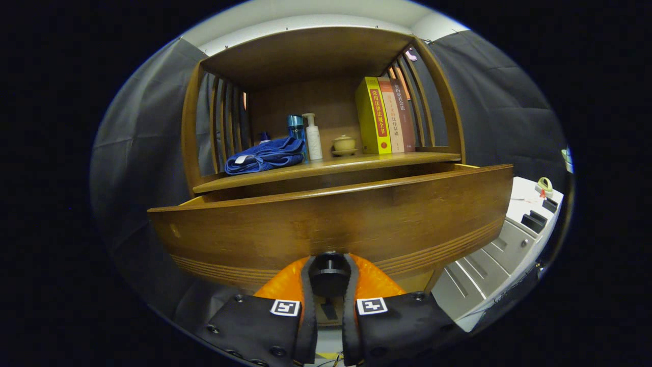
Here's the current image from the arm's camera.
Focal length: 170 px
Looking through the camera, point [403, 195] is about 13 cm away.
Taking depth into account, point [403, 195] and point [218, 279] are 25 cm apart.
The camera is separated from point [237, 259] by 14 cm.
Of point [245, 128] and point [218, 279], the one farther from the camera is point [245, 128].
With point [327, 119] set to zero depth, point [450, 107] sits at -34 cm.
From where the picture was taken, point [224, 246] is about 14 cm away.
